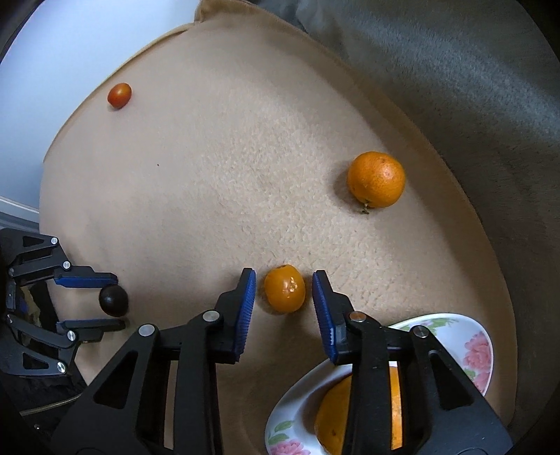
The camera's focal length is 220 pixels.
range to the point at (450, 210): 0.12 metres
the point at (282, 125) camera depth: 0.15 metres
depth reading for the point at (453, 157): 0.10 metres
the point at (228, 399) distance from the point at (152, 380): 0.11 metres
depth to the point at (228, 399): 0.12 metres
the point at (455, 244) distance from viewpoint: 0.12 metres
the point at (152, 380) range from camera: 0.05 metres
